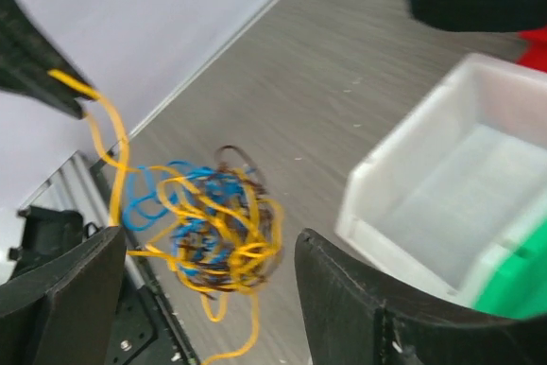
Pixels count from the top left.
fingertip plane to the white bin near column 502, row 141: 17.8 cm
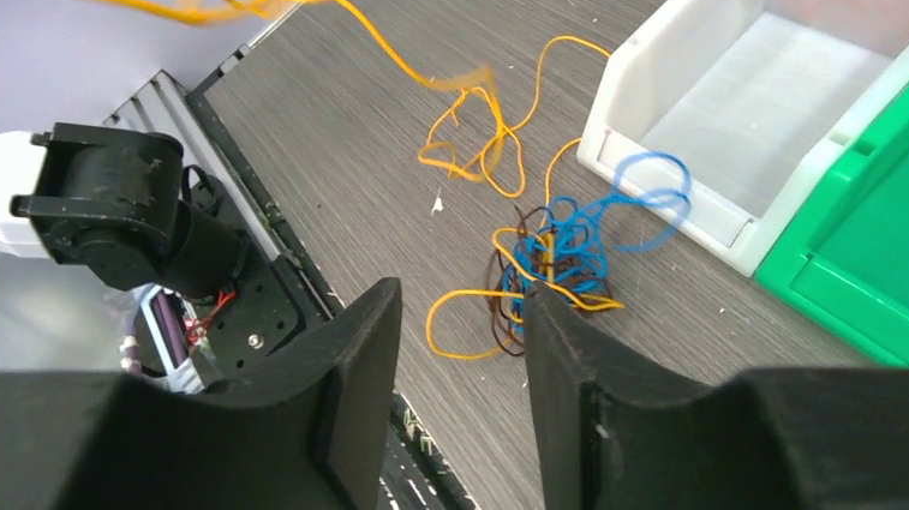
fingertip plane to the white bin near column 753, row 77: 20.5 cm
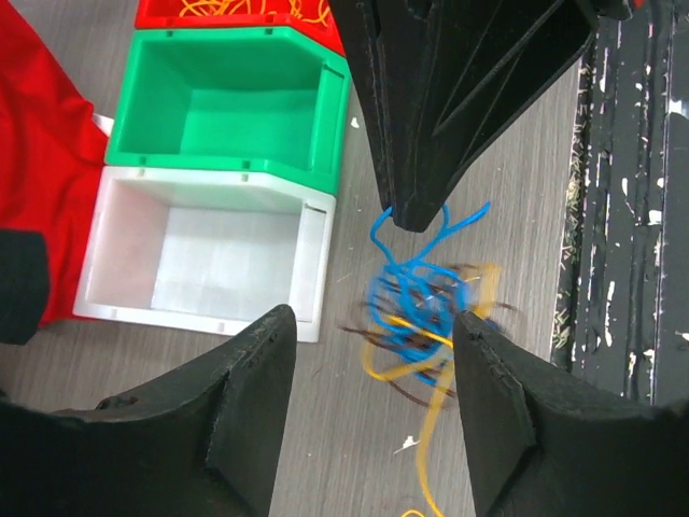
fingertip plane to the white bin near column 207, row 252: 19.8 cm
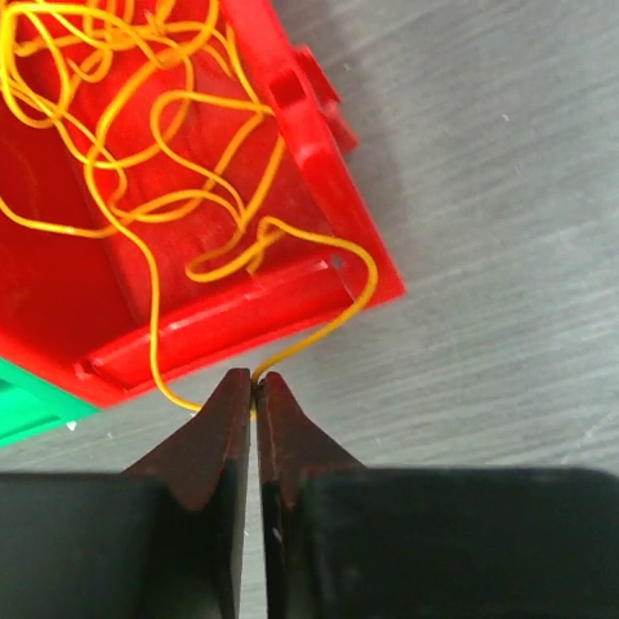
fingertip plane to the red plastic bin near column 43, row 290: 4.6 cm
